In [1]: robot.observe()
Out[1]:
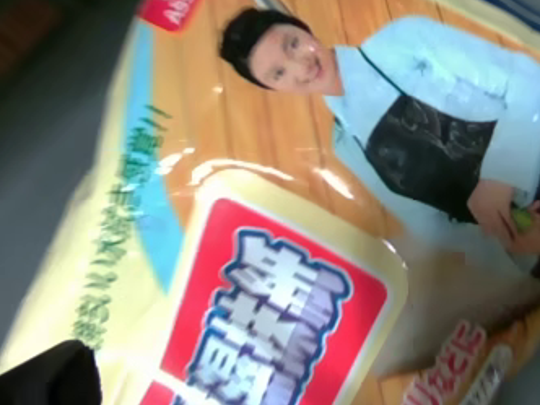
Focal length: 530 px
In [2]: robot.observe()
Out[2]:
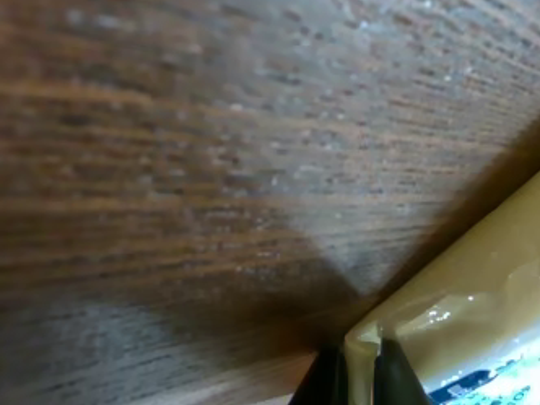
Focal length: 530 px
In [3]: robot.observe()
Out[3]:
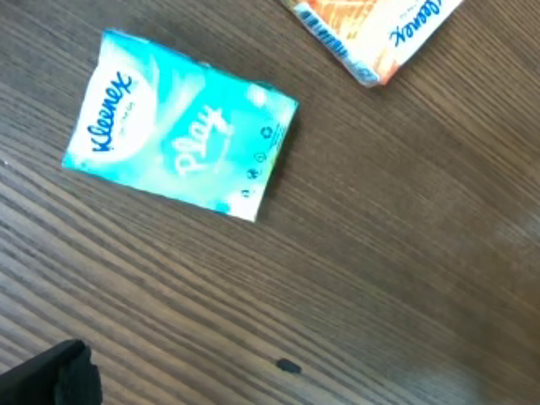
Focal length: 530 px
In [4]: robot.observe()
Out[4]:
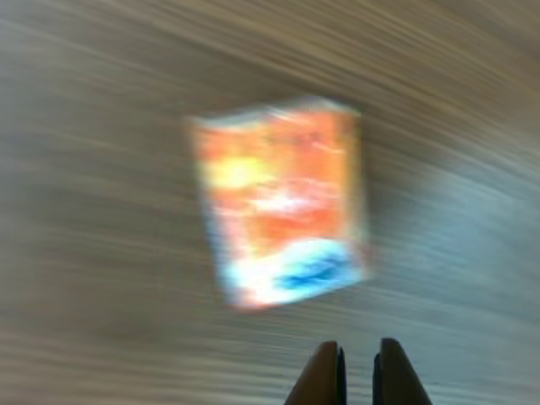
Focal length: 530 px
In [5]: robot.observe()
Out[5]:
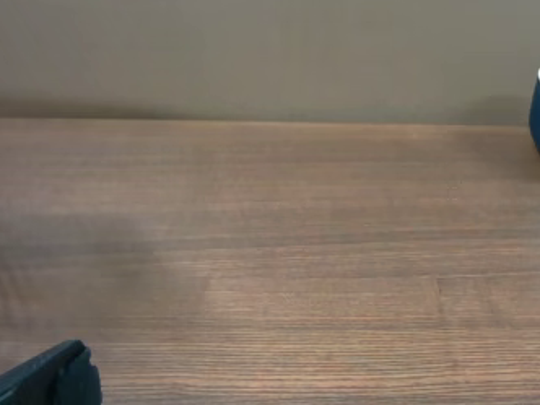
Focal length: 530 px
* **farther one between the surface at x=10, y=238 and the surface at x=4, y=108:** The surface at x=4, y=108
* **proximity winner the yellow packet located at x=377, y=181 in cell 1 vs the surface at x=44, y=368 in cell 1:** The surface at x=44, y=368 in cell 1
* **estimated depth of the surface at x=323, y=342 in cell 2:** 3.8 inches
